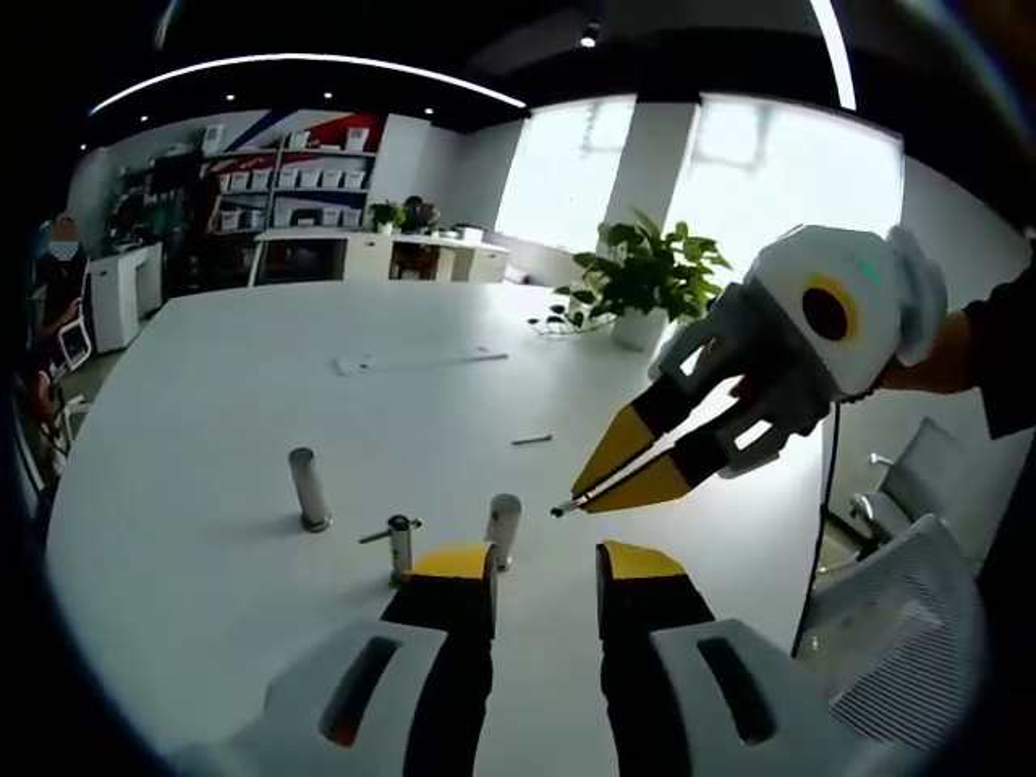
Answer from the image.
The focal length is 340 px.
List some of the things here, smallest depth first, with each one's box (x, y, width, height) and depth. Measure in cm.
1. metal cylinder: [387, 515, 34, 69]; 16.6 cm
2. metal cylinder: [288, 447, 44, 86]; 20.0 cm
3. metal cylinder: [486, 494, 35, 77]; 20.1 cm
4. green potted plant: [542, 210, 188, 141]; 75.5 cm
5. white cabinet: [342, 233, 51, 47]; 235.2 cm
6. green potted plant: [371, 201, 34, 32]; 265.6 cm
7. white storage box: [345, 128, 24, 24]; 326.7 cm
8. white storage box: [343, 170, 23, 19]; 354.6 cm
9. white storage box: [322, 207, 20, 20]; 363.2 cm
10. white storage box: [342, 207, 21, 21]; 383.7 cm

